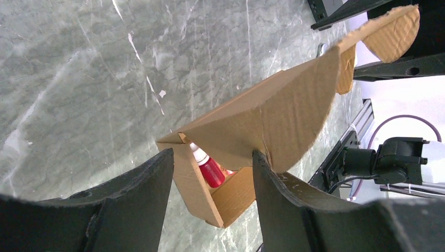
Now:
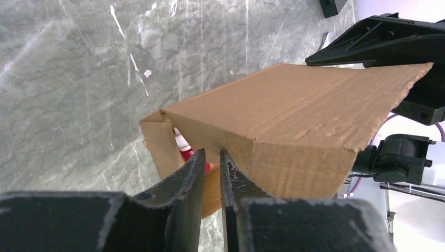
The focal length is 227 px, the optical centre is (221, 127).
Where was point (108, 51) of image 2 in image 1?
[127, 75]
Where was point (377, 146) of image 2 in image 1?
[375, 150]
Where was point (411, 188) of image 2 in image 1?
[410, 189]
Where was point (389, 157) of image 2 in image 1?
[387, 158]
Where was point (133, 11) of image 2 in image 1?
[147, 37]
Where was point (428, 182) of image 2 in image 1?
[428, 180]
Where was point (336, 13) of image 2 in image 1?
[329, 26]
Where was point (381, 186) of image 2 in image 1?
[381, 188]
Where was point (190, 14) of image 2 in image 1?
[198, 36]
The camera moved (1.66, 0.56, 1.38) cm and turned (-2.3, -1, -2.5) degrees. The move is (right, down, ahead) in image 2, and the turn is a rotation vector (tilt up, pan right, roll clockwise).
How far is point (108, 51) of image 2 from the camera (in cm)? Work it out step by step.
Same point in image 1: (127, 75)
Lens distortion: small
With the camera's turn undone = (127, 75) rotated by (2.3, 1, 2.5) degrees = (133, 62)
Disparity in x = 133 - 108 = 25 px
Pixels from centre = 133 - 221 = -88 px
Depth = (focal length × move right - pixels from centre × move ahead) / disparity = (227 × 1.66 - (-88) × 1.38) / 25 = (376.82 - (-121.44)) / 25 = 498.26 / 25 = 19.9 cm
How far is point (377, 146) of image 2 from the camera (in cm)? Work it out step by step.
Same point in image 1: (375, 150)
Lens distortion: small
With the camera's turn undone = (375, 150) rotated by (2.3, 1, 2.5) degrees = (379, 148)
Disparity in x = 379 - 377 = 2 px, too small to triangulate
Depth ≈ 48.5 cm
